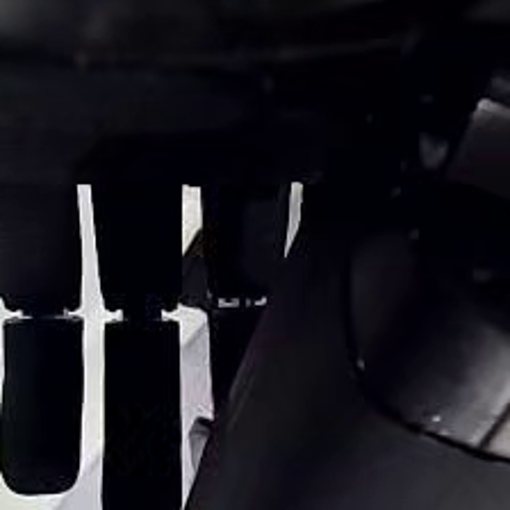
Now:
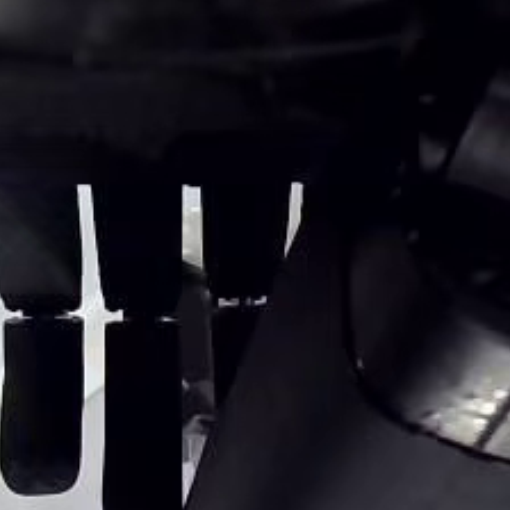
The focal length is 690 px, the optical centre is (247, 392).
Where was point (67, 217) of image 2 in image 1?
on the gripper
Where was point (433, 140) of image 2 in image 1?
on the gripper
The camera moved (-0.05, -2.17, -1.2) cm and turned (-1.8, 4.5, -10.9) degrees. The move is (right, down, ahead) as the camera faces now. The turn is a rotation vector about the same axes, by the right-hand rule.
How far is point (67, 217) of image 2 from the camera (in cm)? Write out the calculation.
Match in image 1: it moves with the camera, so can't triangulate
Depth: about 12.9 cm
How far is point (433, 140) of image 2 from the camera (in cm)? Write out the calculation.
Match in image 1: it moves with the camera, so can't triangulate
Depth: about 5.2 cm
